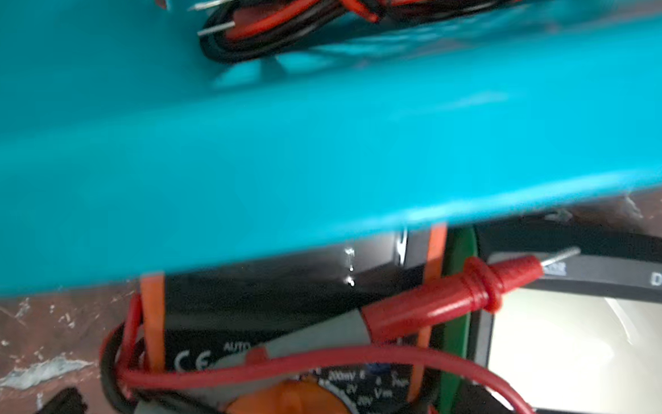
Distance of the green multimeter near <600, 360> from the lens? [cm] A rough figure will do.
13 centimetres.
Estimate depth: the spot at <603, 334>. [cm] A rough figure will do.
13 centimetres.
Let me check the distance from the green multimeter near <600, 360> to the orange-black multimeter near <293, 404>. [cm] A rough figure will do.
10 centimetres.
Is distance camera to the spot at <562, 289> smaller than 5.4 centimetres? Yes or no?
No.
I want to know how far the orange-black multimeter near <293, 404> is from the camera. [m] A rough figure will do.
0.10 metres.
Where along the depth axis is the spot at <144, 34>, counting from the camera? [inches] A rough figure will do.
3 inches.
